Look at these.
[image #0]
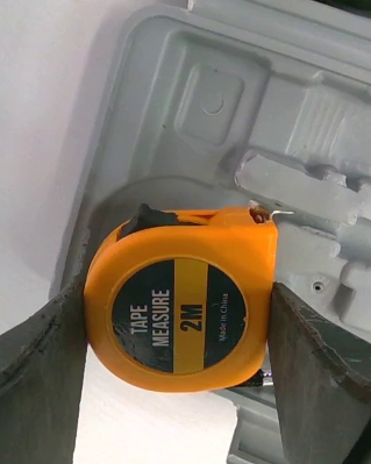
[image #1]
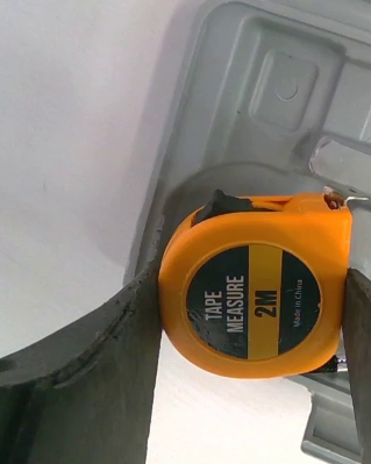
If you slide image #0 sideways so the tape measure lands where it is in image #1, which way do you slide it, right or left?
Right.

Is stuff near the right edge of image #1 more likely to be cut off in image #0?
No.

